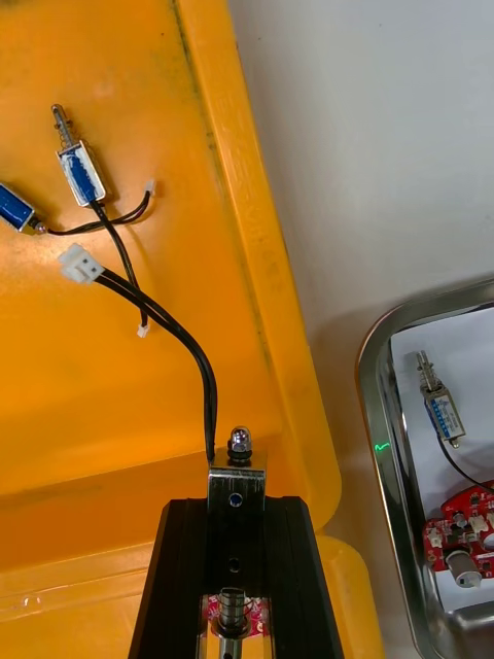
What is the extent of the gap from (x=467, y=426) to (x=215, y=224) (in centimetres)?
19.6

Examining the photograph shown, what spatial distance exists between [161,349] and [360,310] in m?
0.120

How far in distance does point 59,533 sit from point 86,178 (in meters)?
0.192

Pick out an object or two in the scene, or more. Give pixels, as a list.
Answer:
- black cable [174,331]

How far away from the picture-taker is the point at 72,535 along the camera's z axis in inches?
8.50

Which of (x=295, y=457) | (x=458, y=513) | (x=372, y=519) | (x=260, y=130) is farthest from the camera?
(x=372, y=519)

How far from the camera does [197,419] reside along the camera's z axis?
252 millimetres

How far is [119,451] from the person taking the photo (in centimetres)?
25.9

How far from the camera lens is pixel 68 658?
0.298 meters

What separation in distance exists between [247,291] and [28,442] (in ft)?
0.563

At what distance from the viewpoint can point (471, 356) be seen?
0.238 m

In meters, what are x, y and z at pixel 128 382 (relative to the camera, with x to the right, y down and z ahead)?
(-0.067, 0.039, 0.248)

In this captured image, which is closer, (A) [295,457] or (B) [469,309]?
(A) [295,457]

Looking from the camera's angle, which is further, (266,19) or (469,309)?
(469,309)

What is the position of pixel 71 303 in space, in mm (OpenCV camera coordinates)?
(-97, -10, 237)

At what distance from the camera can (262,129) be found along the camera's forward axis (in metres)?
0.214

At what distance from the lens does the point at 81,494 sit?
0.251 metres

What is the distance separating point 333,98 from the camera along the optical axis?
21.0cm
